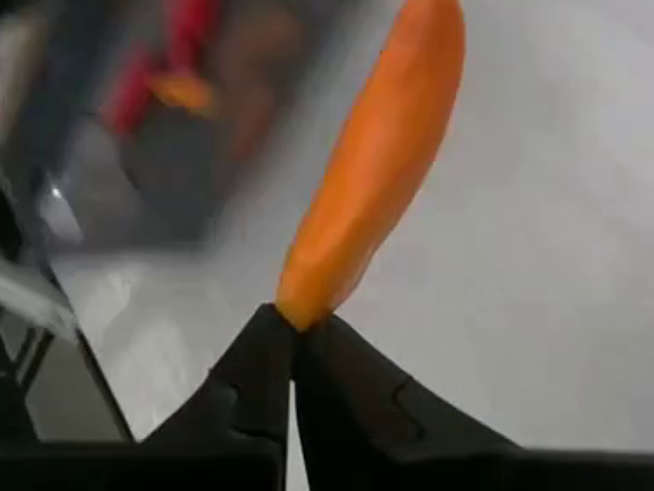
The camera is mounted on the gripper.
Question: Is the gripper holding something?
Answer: Yes, it is.

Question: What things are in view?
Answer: A long orange object, dark gripper fingers, a pale surface, and a blurry grey area with red, orange and brown items.

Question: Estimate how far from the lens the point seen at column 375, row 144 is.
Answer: Around 94 mm.

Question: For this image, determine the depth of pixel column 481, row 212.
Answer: It's about 209 mm away.

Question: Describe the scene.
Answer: Two dark gripper fingers pinch the end of a long, smooth orange object that looks like a carrot or pepper. Beneath it is a pale, plain surface. At the upper left, a blurry dark grey area holds red, orange and brownish items.

